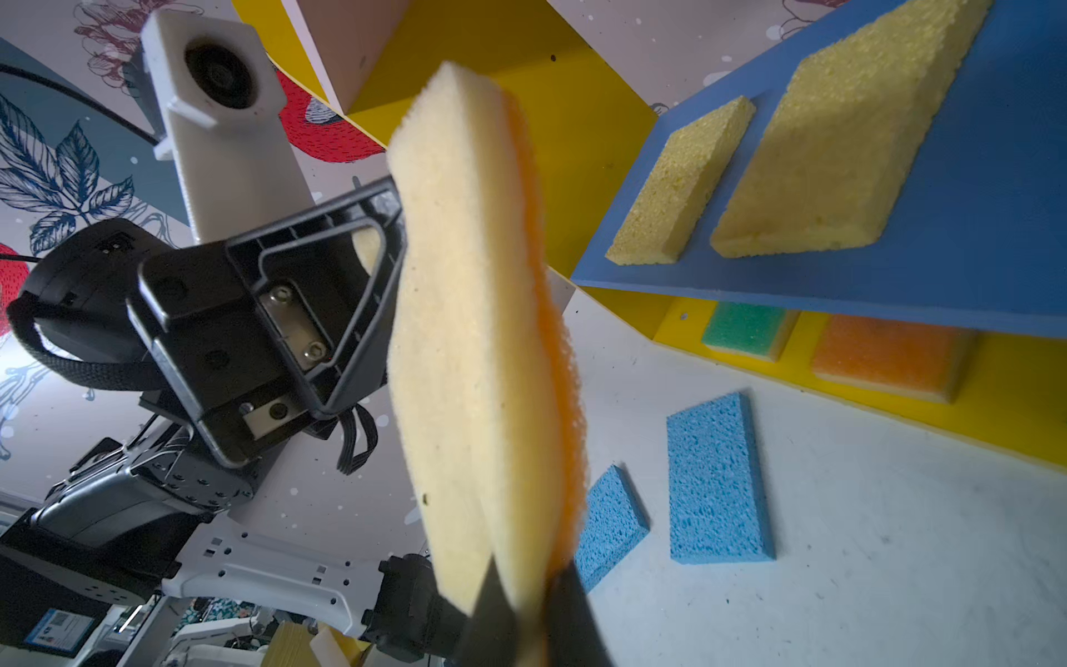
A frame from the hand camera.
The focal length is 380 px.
If a person carried the blue sponge near (720, 526) to the pale sponge near (824, 177), would they be moving it farther from the camera or closer to the camera? closer
On screen, must the pale sponge near (824, 177) move down or up to reach the blue sponge near (720, 526)? down
Is the blue sponge near (720, 526) narrow enough to fit in a gripper that opens to 100 mm? Yes.
answer left or right: which way must the pale sponge near (824, 177) move to be horizontally centred in the image? left
Which horizontal direction must the blue sponge near (720, 526) itself travel to be centred in the picture? left
